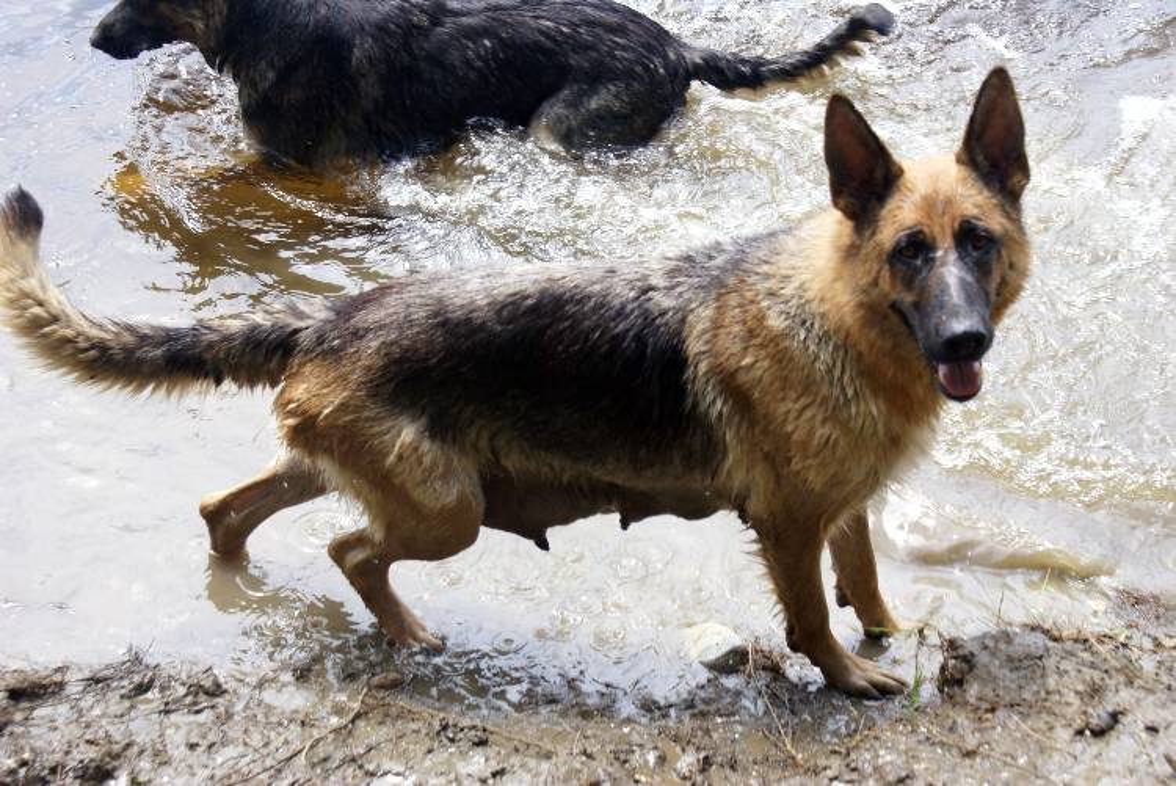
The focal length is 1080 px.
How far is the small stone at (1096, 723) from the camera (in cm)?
365.2
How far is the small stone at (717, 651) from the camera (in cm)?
435.9
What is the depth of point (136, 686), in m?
4.039
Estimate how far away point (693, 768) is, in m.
3.701
